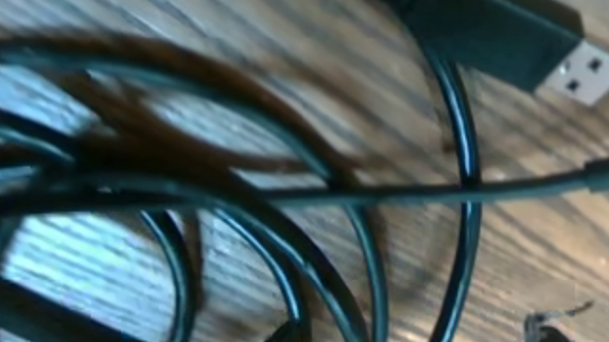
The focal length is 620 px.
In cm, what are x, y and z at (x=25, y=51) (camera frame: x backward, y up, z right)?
(-11.8, 2.1, -4.8)

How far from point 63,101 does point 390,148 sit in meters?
0.063

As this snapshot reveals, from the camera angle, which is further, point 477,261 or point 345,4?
point 477,261

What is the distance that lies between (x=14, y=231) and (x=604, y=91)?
126 millimetres

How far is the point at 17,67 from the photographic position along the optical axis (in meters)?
0.121

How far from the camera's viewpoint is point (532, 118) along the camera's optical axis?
0.127 meters

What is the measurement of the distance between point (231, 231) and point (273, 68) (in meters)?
0.038

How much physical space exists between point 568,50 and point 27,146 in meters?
0.104

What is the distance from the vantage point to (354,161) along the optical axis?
132mm

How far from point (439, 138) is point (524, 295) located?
0.174ft

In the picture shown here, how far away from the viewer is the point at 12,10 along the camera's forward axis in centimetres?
11.6

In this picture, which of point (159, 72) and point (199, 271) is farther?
point (199, 271)

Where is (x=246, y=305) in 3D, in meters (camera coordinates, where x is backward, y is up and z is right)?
(-0.150, -0.031, -0.012)

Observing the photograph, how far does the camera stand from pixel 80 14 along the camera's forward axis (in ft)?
0.381

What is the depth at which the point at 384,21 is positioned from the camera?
117 millimetres

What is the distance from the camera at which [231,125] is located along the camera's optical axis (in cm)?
12.7

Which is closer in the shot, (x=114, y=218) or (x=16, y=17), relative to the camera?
(x=16, y=17)

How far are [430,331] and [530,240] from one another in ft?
0.116

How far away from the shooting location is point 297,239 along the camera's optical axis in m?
0.133

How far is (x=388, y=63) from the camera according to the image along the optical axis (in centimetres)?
12.1

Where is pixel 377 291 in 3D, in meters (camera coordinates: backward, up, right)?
(-0.143, -0.028, 0.017)
